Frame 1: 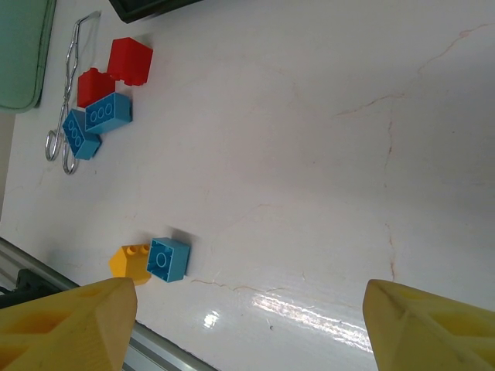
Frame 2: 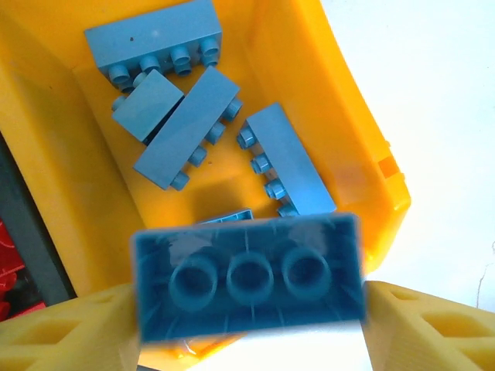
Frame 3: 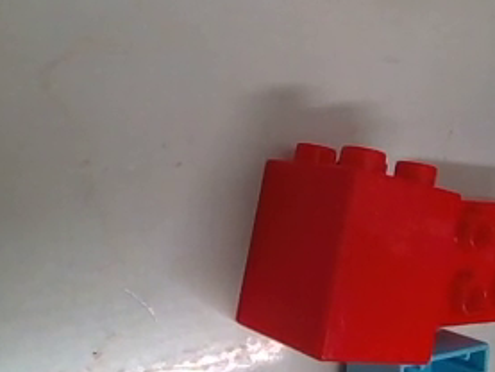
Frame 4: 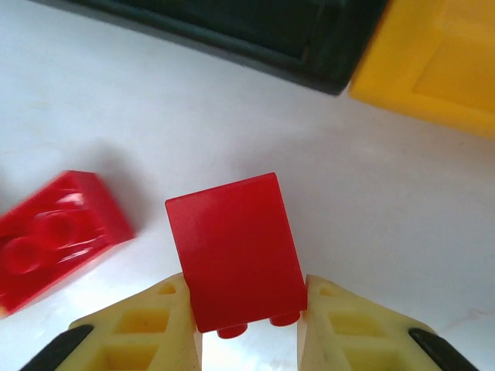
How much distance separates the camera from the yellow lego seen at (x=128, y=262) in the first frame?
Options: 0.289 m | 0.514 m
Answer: 0.289 m
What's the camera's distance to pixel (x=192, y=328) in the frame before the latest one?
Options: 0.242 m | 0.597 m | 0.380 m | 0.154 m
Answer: 0.154 m
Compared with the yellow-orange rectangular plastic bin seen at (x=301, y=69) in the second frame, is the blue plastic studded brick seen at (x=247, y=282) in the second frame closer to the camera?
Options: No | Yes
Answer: Yes
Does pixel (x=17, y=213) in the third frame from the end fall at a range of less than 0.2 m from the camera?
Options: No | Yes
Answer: Yes
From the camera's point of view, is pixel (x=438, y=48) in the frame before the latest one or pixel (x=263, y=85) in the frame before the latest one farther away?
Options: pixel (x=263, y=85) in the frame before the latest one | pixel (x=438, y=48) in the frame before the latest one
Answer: pixel (x=438, y=48) in the frame before the latest one
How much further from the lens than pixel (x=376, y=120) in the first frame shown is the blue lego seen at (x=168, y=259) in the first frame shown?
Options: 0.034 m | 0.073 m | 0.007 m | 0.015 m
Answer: 0.073 m
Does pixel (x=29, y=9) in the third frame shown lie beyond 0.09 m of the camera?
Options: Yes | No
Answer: Yes
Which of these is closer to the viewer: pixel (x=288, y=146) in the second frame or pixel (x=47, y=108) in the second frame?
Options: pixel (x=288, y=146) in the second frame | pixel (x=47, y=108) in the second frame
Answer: pixel (x=47, y=108) in the second frame
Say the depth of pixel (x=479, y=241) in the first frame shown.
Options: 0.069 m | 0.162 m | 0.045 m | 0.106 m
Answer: 0.162 m
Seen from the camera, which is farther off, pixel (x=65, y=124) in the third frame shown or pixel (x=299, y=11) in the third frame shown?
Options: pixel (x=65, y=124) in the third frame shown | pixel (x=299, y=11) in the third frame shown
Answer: pixel (x=299, y=11) in the third frame shown
